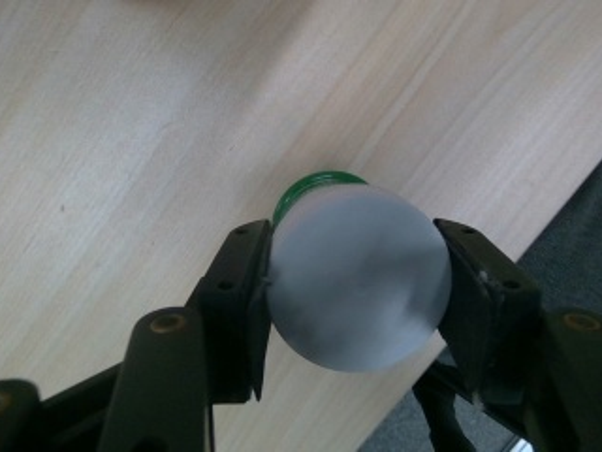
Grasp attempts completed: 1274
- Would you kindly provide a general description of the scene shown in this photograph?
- The photograph looks down on a pale wood-grain surface, above which a black two-fingered gripper holds a rounded object with a smooth, greyish-white top and a green rim visible behind it. A dark grey, textured area lies beyond the edge of the surface at the right.
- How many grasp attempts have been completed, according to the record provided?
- A total of 1274 grasp attempts have been completed.
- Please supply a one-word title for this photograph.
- Grasp
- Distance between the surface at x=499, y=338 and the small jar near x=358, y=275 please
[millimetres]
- 28 millimetres.
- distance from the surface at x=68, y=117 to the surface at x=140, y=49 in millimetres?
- 35 millimetres.
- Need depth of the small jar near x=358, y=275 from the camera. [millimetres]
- 81 millimetres.
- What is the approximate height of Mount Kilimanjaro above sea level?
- Mount Kilimanjaro rises to approximately 5,895 metres above sea level.
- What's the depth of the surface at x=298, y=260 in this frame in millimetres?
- 82 millimetres.
